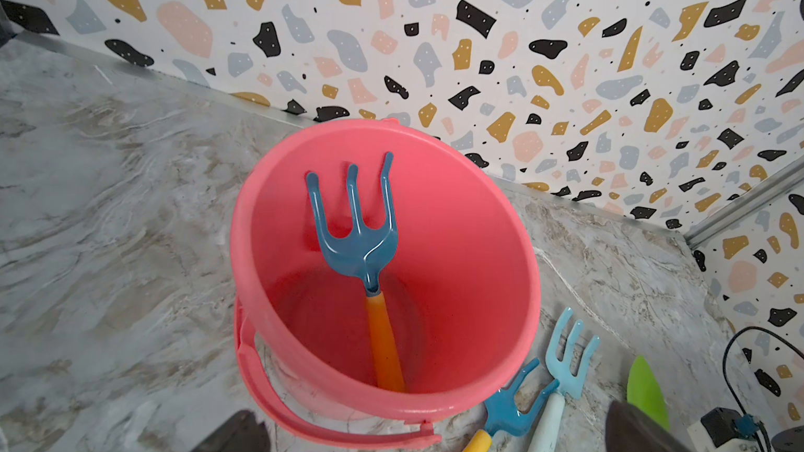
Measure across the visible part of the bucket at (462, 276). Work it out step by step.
Real size ≈ 19.6 cm
Opposite edges: (237, 287), (539, 281)
Size in the image = √((539 - 237)² + (287 - 281)²) = 302 px
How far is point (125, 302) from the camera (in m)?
0.30
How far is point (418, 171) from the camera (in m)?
0.31
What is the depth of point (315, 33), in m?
0.44
